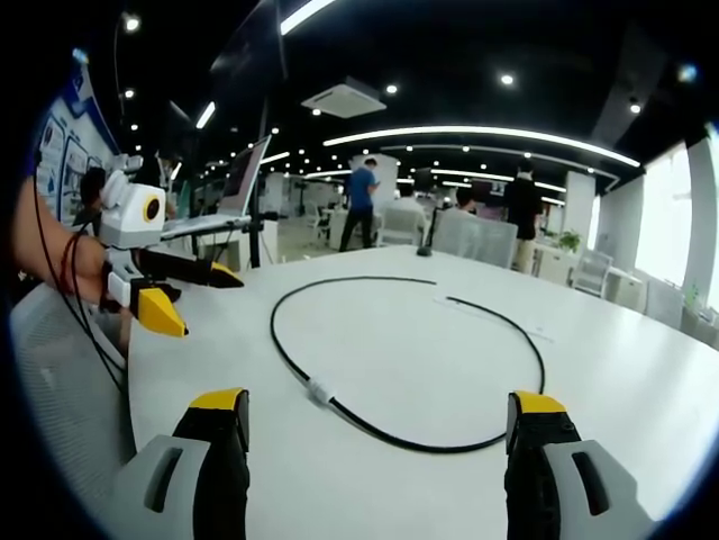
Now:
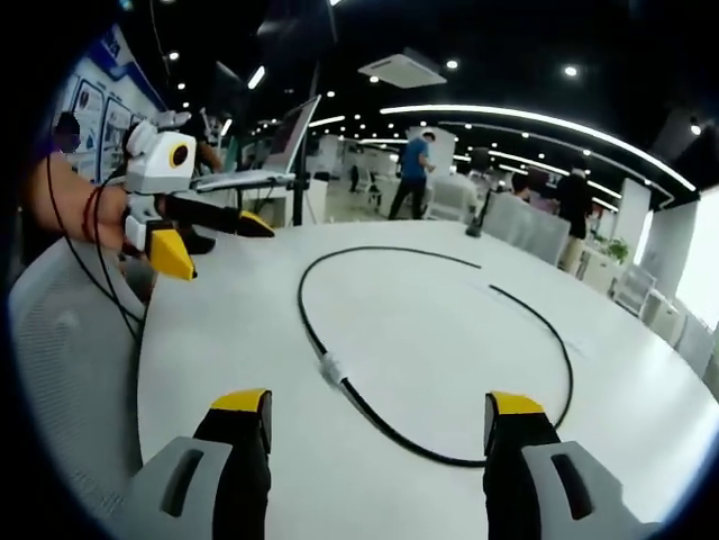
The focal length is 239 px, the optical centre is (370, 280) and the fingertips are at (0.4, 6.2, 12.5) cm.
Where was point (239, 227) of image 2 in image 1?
[211, 279]
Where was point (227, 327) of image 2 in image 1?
[209, 369]
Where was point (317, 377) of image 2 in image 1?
[305, 401]
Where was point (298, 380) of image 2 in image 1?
[287, 407]
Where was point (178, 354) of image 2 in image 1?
[163, 401]
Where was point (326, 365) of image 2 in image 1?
[311, 389]
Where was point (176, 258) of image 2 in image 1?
[167, 317]
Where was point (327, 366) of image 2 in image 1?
[312, 390]
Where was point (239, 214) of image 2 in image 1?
[211, 266]
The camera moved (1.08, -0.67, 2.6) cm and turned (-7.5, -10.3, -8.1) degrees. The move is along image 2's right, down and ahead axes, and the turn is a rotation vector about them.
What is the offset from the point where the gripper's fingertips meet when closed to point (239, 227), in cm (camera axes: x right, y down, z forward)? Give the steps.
Same point in image 1: (211, 279)
Lens distortion: too large to triangulate
Depth by eye ≈ 23.9 cm
Right of the camera ≈ -14.9 cm
Down from the camera ≈ -6.0 cm
From the fingertips = (right, down, depth) - fingertips = (-14.9, -6.0, 23.9) - (0.4, 6.2, 12.5) = (-15.3, -12.2, 11.4) cm
If I closed now, would that point be between the fingertips? no
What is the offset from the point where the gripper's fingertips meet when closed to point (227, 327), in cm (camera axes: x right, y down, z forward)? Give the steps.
Same point in image 1: (209, 369)
Lens distortion: too large to triangulate
Depth by eye ≈ 25.0 cm
Right of the camera ≈ -17.5 cm
Down from the camera ≈ 5.8 cm
From the fingertips = (right, down, depth) - fingertips = (-17.5, 5.8, 25.0) - (0.4, 6.2, 12.5) = (-17.9, -0.4, 12.5) cm
If I closed now, would that point be between the fingertips? no
